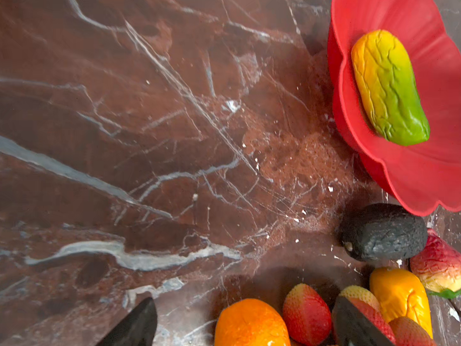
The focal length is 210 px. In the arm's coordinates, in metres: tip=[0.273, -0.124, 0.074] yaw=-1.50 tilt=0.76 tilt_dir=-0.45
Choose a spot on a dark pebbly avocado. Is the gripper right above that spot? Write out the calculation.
Dark pebbly avocado: at (384, 232)
Spot straight below the gripper: (202, 279)
Error right in the image ≈ 0.145 m
Error up in the image ≈ 0.029 m
Image right, in the arm's axes = (cos(yaw), sin(yaw)) = (cos(-1.50), sin(-1.50)) = (0.071, -0.997)
Image up, in the arm's axes = (-sin(yaw), cos(yaw)) = (0.997, 0.071)
Move = error right * image right + error up * image up = 0.145 * (0.071, -0.997) + 0.029 * (0.997, 0.071) = (0.039, -0.143) m
Goal = tip + move = (0.273, -0.124) + (0.039, -0.143) = (0.312, -0.267) m
Distance to move = sqrt(0.039^2 + (-0.143)^2) = 0.148 m
Lined up (within 0.02 m)? 0.148 >= 0.02, so no
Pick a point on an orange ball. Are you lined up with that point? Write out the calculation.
Orange ball: at (250, 334)
Spot straight below the gripper: (202, 279)
Error right in the image ≈ 0.022 m
Error up in the image ≈ -0.027 m
Image right, in the arm's axes = (cos(yaw), sin(yaw)) = (cos(-1.50), sin(-1.50)) = (0.071, -0.997)
Image up, in the arm's axes = (-sin(yaw), cos(yaw)) = (0.997, 0.071)
Move = error right * image right + error up * image up = 0.022 * (0.071, -0.997) + (-0.027) * (0.997, 0.071) = (-0.025, -0.024) m
Goal = tip + move = (0.273, -0.124) + (-0.025, -0.024) = (0.248, -0.148) m
Distance to move = sqrt((-0.025)^2 + (-0.024)^2) = 0.035 m
Lined up (within 0.02 m)? 0.035 >= 0.02, so no
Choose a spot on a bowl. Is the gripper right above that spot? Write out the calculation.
Bowl: at (424, 173)
Spot straight below the gripper: (202, 279)
Error right in the image ≈ 0.264 m
Error up in the image ≈ 0.094 m
Image right, in the arm's axes = (cos(yaw), sin(yaw)) = (cos(-1.50), sin(-1.50)) = (0.071, -0.997)
Image up, in the arm's axes = (-sin(yaw), cos(yaw)) = (0.997, 0.071)
Move = error right * image right + error up * image up = 0.264 * (0.071, -0.997) + 0.094 * (0.997, 0.071) = (0.112, -0.257) m
Goal = tip + move = (0.273, -0.124) + (0.112, -0.257) = (0.385, -0.381) m
Distance to move = sqrt(0.112^2 + (-0.257)^2) = 0.280 m
Lined up (within 0.02 m)? 0.280 >= 0.02, so no
